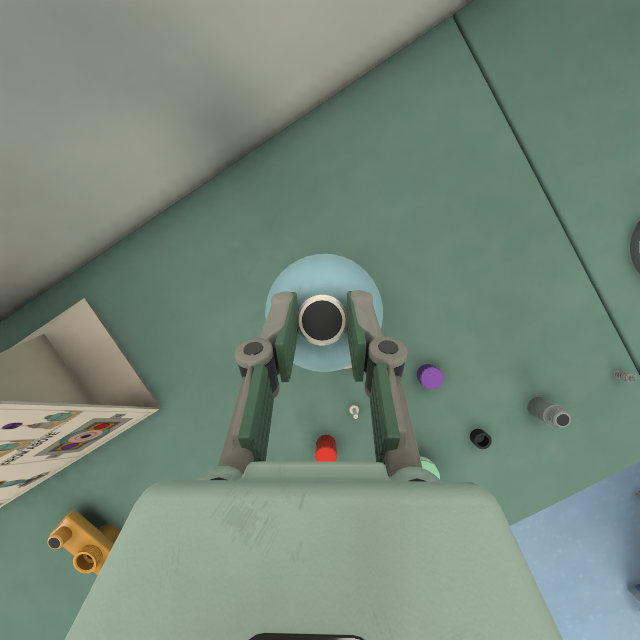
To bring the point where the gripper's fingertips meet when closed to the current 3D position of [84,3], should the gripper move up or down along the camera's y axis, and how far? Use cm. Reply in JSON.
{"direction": "up", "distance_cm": 19.0}

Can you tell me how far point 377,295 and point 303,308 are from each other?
2.40 inches

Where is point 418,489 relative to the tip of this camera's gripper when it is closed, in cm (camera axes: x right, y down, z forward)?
(1.8, 3.0, -8.7)

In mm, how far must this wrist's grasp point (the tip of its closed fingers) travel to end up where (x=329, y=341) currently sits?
11

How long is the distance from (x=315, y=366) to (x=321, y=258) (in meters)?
0.072

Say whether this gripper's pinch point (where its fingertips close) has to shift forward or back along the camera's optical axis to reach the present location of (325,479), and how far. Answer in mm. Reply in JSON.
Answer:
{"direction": "back", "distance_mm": 82}

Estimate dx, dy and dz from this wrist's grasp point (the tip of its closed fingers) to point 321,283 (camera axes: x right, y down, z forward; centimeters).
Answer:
(0.0, -2.4, 1.8)

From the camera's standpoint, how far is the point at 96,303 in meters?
0.374

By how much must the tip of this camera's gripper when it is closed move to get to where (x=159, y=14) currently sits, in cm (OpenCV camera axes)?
(-11.0, -21.0, 3.9)

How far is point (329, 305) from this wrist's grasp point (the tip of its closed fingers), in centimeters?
1.2

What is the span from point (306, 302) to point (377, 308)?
0.179ft

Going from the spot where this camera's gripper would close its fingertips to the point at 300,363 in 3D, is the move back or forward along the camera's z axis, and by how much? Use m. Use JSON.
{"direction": "forward", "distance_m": 0.041}

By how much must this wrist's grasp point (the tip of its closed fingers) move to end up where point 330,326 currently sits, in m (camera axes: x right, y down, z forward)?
(0.005, 0.001, 0.004)

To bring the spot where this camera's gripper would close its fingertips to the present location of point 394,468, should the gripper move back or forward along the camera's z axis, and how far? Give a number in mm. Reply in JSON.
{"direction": "back", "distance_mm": 63}

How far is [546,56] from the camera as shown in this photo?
32.5cm

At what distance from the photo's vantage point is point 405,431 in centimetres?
7.4

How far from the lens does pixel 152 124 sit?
242mm

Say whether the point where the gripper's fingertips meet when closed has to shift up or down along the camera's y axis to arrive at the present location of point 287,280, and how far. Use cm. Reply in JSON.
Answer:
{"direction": "up", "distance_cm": 2.8}

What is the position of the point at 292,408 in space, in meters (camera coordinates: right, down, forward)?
(-0.040, 0.130, 0.381)

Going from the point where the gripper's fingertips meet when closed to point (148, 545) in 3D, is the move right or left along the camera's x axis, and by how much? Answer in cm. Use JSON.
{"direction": "left", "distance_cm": 3.0}
